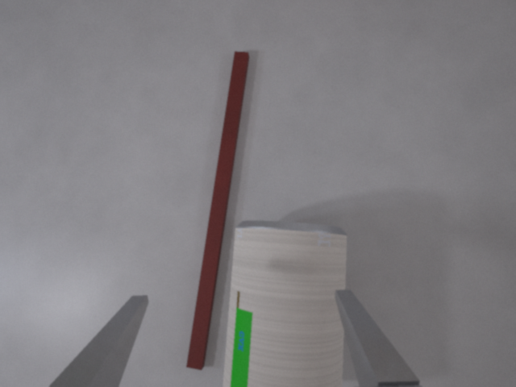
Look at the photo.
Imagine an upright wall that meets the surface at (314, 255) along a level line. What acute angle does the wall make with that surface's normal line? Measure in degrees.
25 deg
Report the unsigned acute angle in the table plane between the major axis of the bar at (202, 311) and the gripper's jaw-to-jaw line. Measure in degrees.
81 deg
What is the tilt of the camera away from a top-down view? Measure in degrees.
11 deg
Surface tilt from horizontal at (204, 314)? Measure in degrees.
1 deg
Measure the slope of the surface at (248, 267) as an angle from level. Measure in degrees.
37 deg
